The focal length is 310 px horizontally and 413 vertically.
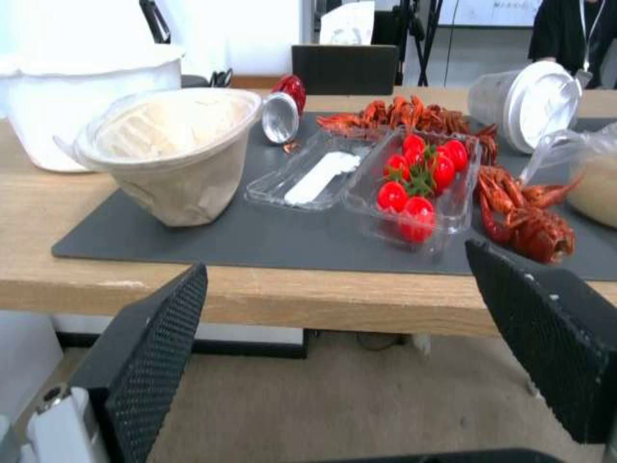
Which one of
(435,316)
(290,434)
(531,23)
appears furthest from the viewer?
(531,23)

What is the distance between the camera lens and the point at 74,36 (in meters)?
0.788

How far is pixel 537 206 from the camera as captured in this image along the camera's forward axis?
0.277 m

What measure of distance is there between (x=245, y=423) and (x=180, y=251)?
872 millimetres

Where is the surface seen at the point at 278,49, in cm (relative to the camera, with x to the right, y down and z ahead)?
(-6.9, -33.5, 75.4)

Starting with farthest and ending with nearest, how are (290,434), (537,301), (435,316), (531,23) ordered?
(531,23), (290,434), (435,316), (537,301)

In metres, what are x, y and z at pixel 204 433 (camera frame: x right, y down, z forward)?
(-0.326, 0.478, 0.989)

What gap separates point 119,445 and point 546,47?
2.221 meters

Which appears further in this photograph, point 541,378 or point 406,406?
point 406,406

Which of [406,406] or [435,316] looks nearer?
[435,316]

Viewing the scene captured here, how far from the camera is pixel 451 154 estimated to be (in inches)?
13.84

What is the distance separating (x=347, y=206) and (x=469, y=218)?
94 millimetres

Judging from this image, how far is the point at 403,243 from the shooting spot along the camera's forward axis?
26.1 cm

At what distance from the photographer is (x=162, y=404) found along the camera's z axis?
8.5cm

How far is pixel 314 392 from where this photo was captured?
1.082 m

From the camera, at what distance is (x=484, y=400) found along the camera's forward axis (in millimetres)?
1055

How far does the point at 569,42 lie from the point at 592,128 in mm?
1567

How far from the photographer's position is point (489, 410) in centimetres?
103.0

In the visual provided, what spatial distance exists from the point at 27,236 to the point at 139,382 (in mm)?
314

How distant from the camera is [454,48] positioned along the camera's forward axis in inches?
102.48

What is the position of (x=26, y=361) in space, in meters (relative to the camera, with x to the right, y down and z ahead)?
(-0.969, 0.331, 1.068)

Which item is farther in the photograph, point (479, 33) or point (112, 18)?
point (479, 33)

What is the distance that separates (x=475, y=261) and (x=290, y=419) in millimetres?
1017
